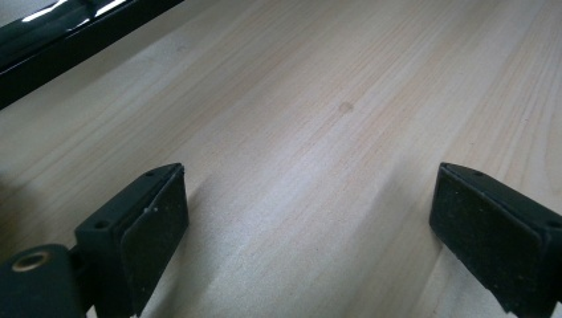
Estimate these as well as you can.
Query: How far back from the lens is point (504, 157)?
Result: About 4 in
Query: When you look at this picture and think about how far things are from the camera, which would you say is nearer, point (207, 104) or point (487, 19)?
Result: Point (207, 104)
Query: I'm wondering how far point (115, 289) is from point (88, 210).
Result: About 2 in
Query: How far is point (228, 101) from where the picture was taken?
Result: About 5 in
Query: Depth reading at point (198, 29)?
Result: About 6 in
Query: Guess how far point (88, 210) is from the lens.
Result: About 4 in
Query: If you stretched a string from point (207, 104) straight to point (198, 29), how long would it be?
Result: About 2 in
